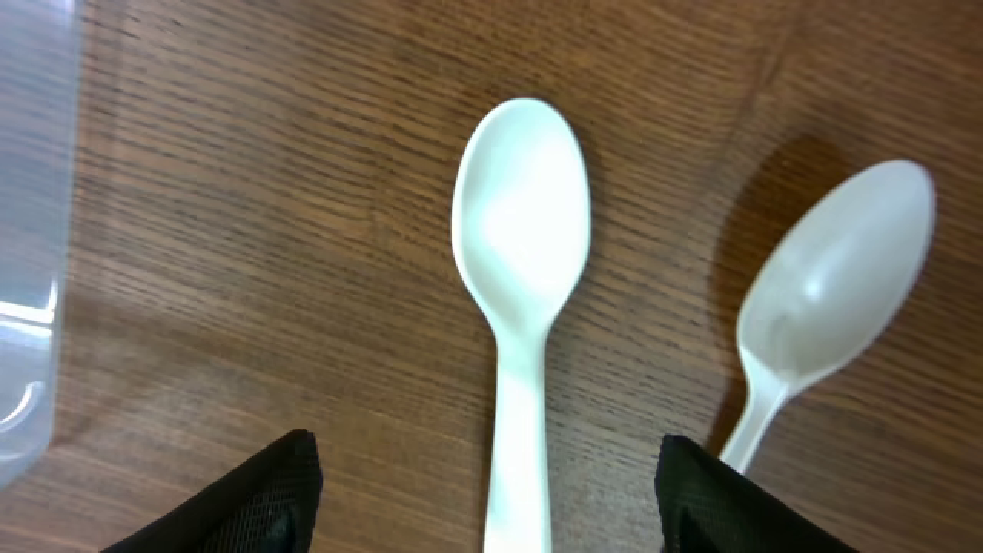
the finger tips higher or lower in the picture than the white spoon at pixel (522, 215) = lower
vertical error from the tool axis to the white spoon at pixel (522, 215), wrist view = up 35 mm
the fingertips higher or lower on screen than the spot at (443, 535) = higher
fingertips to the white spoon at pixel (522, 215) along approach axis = 40 mm
